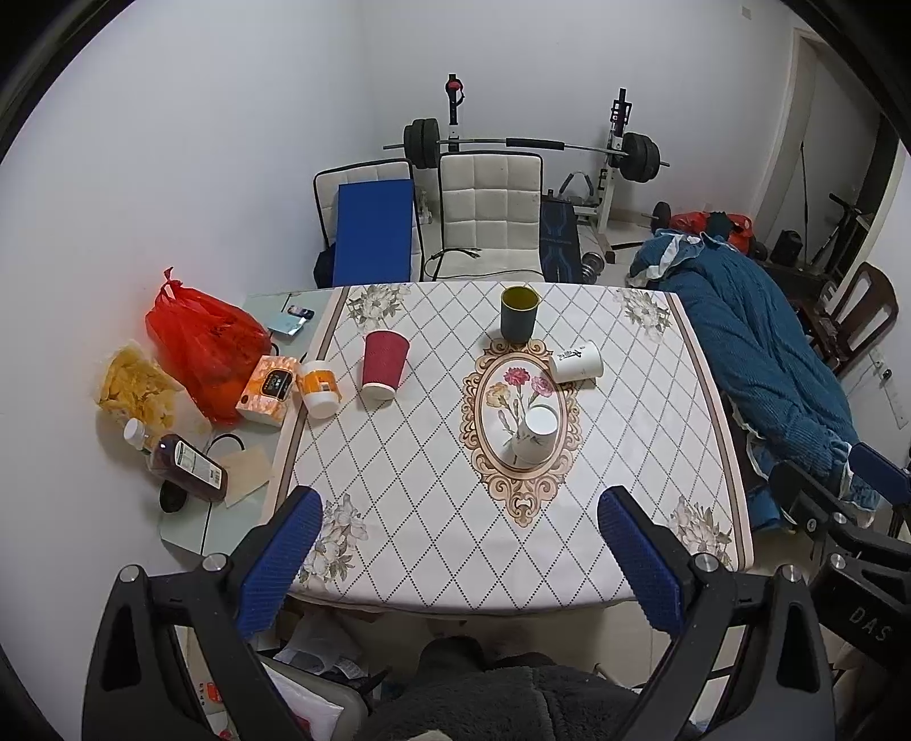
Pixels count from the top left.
Which side of the red cup near x=384, y=346 is the inner side, facing the white cup near x=574, y=363, in the image, right or left?
Right
Were the red cup near x=384, y=346 swapped with the white cup near x=574, y=363, would the red cup near x=384, y=346 move toward the right side of the frame?
Yes
